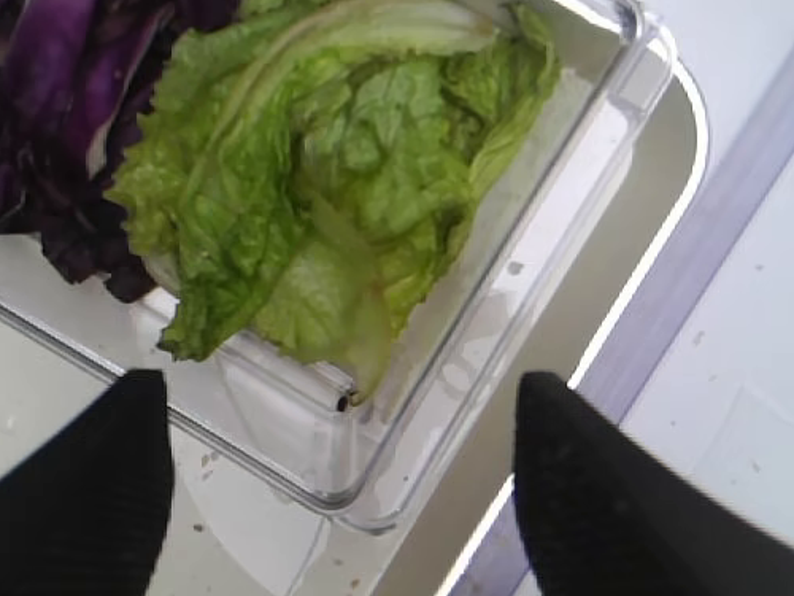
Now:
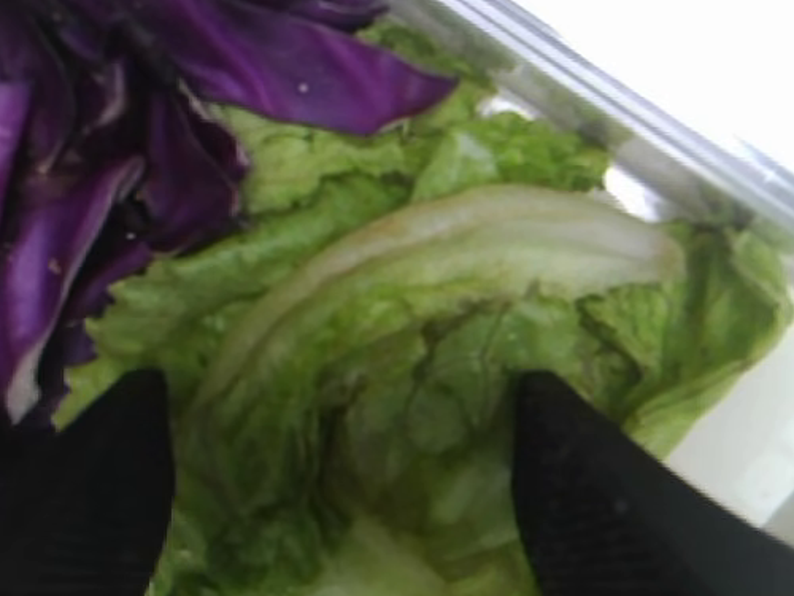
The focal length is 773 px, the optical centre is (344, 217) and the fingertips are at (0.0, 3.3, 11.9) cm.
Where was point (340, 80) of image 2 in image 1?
out of view
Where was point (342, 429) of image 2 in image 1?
[303, 151]
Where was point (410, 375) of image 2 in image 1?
[343, 113]
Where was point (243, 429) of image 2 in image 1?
[242, 151]
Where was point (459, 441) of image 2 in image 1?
[375, 160]
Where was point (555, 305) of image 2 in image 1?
[424, 64]
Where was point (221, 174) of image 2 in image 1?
[224, 5]
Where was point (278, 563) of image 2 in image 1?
[267, 244]
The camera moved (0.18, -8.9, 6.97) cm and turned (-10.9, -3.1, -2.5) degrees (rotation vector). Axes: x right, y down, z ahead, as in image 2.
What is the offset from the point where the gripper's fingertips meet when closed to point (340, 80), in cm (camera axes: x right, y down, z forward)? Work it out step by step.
Same point in image 1: out of view, so can't triangulate
Depth ≈ 12.4 cm
Right of the camera = (x − centre x) × depth ÷ focal length = (340 − 344) × 12.4 ÷ 773 = -0.1 cm
Down from the camera = (y − centre y) × depth ÷ focal length = (80 − 217) × 12.4 ÷ 773 = -2.2 cm
Offset = (right, down, depth) − fingertips = (-0.1, -2.2, 12.4) − (0.0, 3.3, 11.9) = (-0.1, -5.5, 0.5) cm
Is that point where the fingertips would close? no
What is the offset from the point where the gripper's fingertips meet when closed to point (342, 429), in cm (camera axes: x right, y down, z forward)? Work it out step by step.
Same point in image 1: (303, 151)
Lens distortion: small
Without the rotation = (303, 151) rotated by (10.9, 3.1, 2.5) degrees = (351, -2)
Disparity in y = -2 − 429 = -431 px
Pixels from centre = -2 − 217 = -219 px
Depth = (focal length × move down − pixels from centre × move ahead) ÷ disparity = (773 × (-8.9) − (-219) × 6.97) ÷ (-431) = (-6879.7 − (-1526.43)) ÷ (-431) = -5353.27 ÷ (-431) = 12.4 cm
Right of the camera = (x − centre x) × depth ÷ focal length = (342 − 344) × 12.4 ÷ 773 = 0.0 cm
Down from the camera = (y − centre y) × depth ÷ focal length = (429 − 217) × 12.4 ÷ 773 = 3.4 cm
Offset = (right, down, depth) − fingertips = (0.0, 3.4, 12.4) − (0.0, 3.3, 11.9) = (0.0, 0.1, 0.5) cm
Is that point where the fingertips would close? yes
